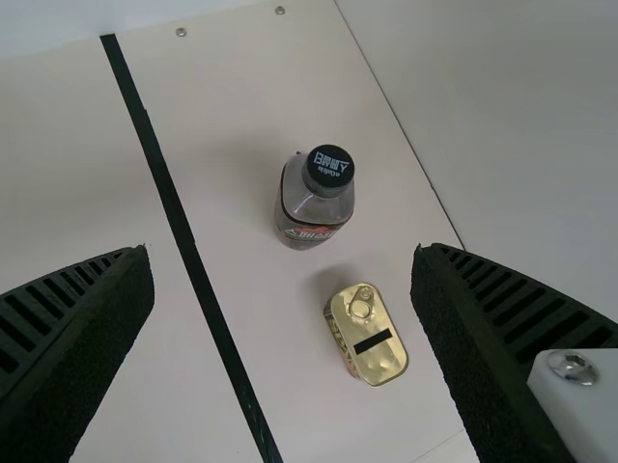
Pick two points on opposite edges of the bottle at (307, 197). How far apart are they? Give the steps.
True span ≈ 6.8 cm
Edges: (277, 197), (354, 197)
Span in the image = 354 − 277 = 77 px
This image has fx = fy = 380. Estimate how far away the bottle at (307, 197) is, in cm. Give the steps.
Depth = focal length × true span ÷ span in the image = 380 × 6.8 ÷ 77 = 33.6 cm
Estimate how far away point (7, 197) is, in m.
0.40
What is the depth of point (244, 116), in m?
0.48
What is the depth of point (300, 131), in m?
0.48
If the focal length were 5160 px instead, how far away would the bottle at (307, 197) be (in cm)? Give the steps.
Depth = focal length × true span ÷ span in the image = 5160 × 6.8 ÷ 77 = 455.7 cm
